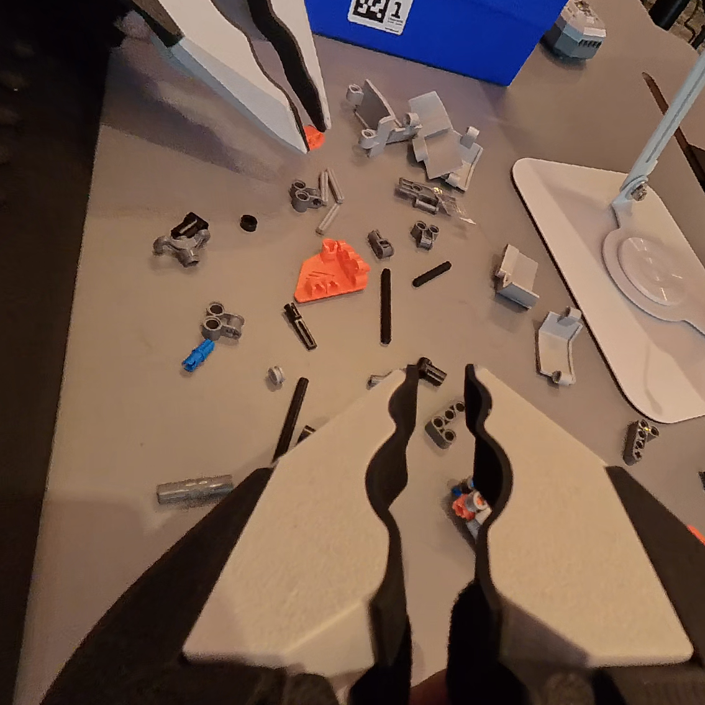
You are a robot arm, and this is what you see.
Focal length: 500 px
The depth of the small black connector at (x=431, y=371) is 0.244 meters.
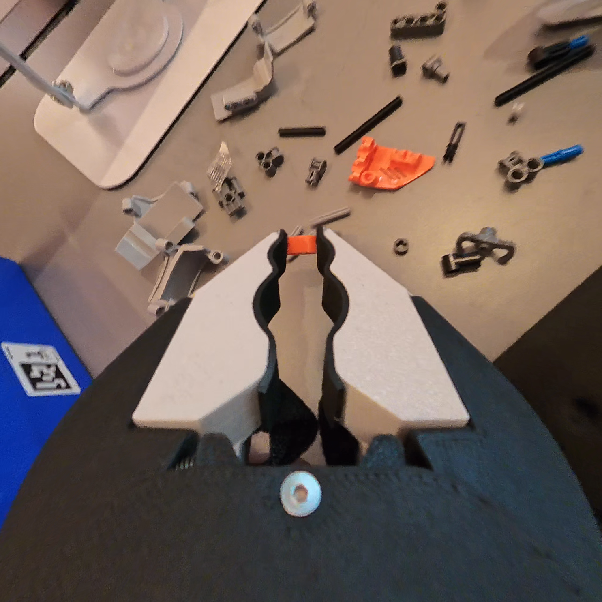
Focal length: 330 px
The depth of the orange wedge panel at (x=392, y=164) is 0.170 meters.
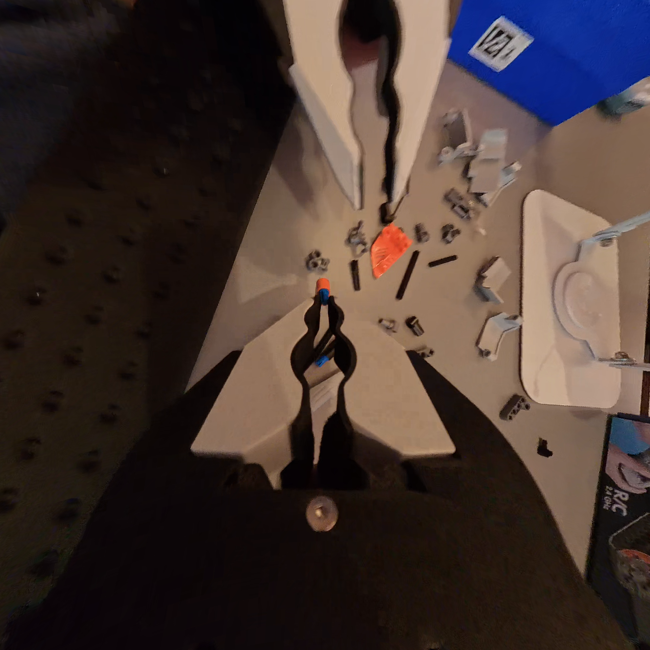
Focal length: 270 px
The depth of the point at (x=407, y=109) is 0.123 meters.
